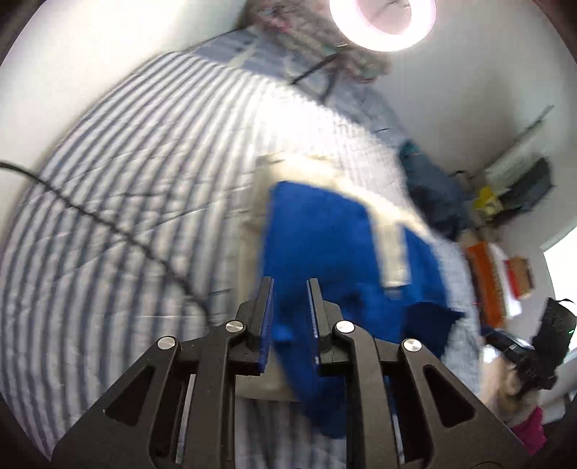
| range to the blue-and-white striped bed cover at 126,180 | 18cm |
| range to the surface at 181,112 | 26cm |
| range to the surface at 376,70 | 86cm |
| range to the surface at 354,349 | 6cm |
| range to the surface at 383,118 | 90cm |
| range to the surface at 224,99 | 33cm |
